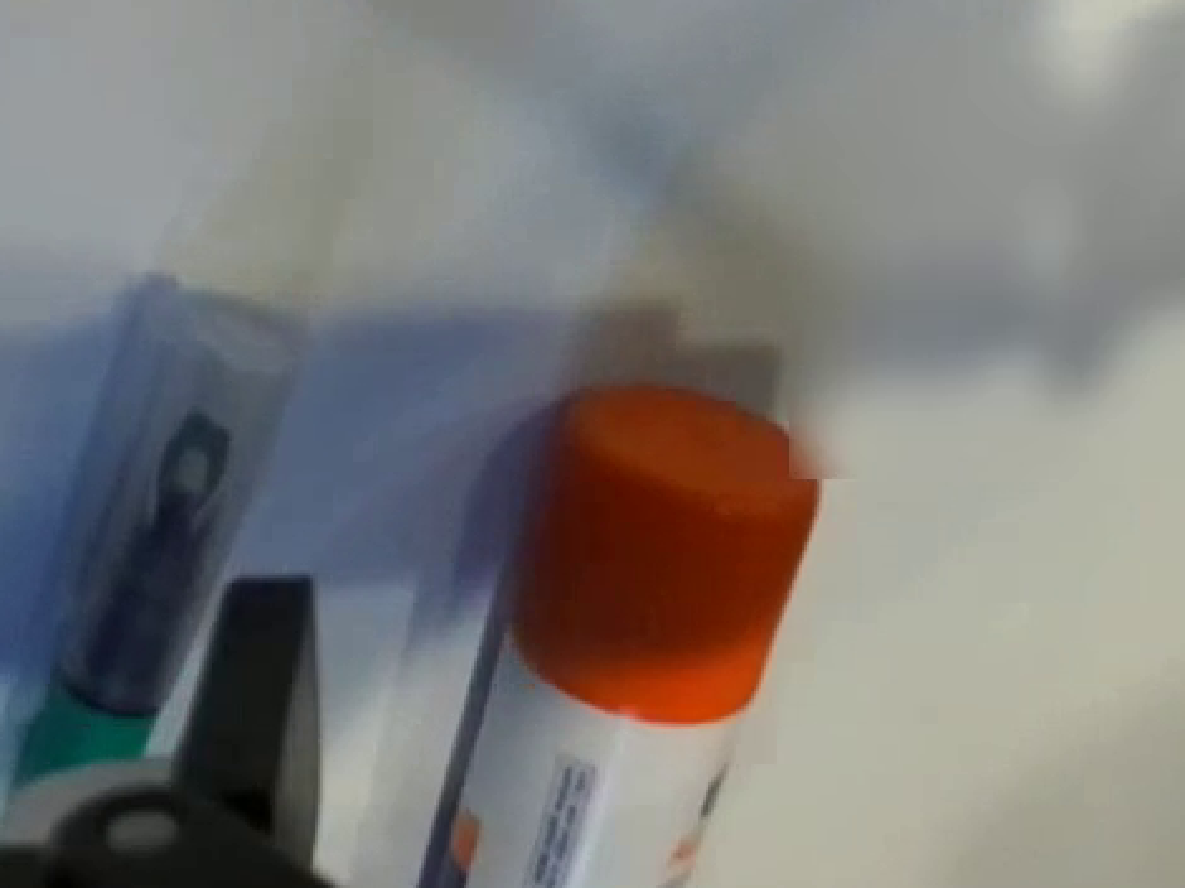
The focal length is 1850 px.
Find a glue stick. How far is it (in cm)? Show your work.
Location: (671, 500)
Opposite edges: (501, 654), (731, 729)
Size in pixels = sqrt((731 - 501)^2 + (729 - 654)^2) = 242 px
Actual size: about 2.5 cm
Distance = focal length * actual size / size in pixels = 1850 * 2.5 / 242 = 19.1 cm
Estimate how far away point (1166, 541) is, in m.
0.242
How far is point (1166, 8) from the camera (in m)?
0.197
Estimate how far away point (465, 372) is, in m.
0.188
